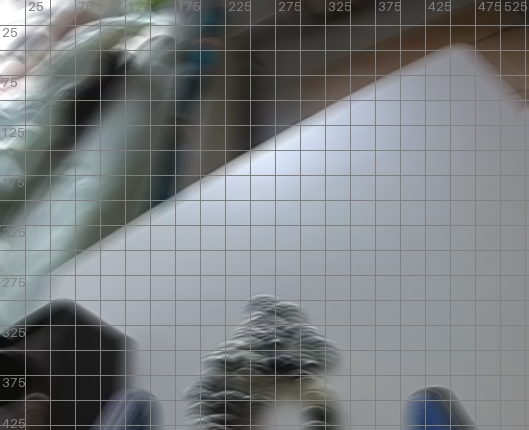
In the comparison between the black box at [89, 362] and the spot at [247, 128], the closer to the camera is the black box at [89, 362].
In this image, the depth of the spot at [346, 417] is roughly 17 centimetres.
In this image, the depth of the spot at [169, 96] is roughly 89 centimetres.
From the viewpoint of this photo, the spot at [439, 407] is 9 centimetres away.
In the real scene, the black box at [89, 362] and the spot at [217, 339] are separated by 9 centimetres, point to point.
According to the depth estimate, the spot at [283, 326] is 22 centimetres from the camera.
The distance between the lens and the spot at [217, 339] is 24 centimetres.
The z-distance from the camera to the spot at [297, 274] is 24 centimetres.
